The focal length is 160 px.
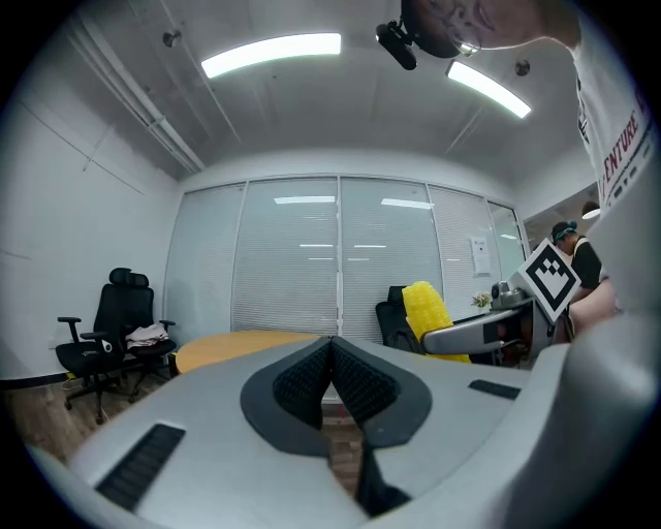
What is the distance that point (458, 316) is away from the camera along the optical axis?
1.353 meters

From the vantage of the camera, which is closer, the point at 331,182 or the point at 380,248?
the point at 380,248

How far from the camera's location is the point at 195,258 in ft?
4.889

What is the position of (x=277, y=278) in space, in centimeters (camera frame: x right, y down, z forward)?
(-50.4, 16.2, 144.6)

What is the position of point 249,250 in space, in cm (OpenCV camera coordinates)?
(-82.8, -11.4, 150.0)

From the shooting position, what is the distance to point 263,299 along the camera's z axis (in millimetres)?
1409

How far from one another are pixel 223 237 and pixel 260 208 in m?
0.531

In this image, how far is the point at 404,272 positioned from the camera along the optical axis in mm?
1448

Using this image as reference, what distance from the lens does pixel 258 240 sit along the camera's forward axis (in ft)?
4.994

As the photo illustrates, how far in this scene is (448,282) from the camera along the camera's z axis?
1425 mm

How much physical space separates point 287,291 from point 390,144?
232.2cm

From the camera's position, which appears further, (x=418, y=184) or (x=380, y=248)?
(x=418, y=184)

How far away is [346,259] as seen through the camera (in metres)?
1.473

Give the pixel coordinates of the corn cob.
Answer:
(426, 309)

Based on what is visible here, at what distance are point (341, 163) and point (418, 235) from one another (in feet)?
4.018

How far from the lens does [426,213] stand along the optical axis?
157.9 cm

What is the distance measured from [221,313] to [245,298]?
338 mm
